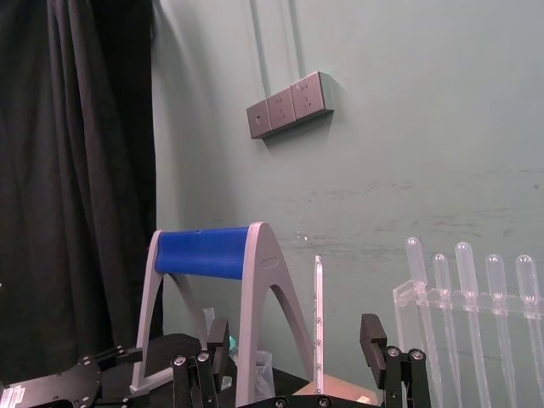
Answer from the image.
(1) Of pixel [427, 149] and pixel [237, 216], which lies nearer to the camera?
Solution: Pixel [427, 149]
(2) Of pixel [422, 99] and pixel [71, 203], which lies nearer to the camera?
Solution: Pixel [422, 99]
(3) Of pixel [312, 228] and pixel [497, 63], which lies nearer to the camera?
Solution: Pixel [497, 63]
(4) Let me know the depth of pixel [112, 375].
Solution: 0.667 metres
(5) how far between pixel [71, 203] and pixel [427, 149]
Solution: 0.975 metres
(6) Taking depth into account, what's the distance between pixel [112, 375] and pixel [237, 216]?
Solution: 0.553 metres
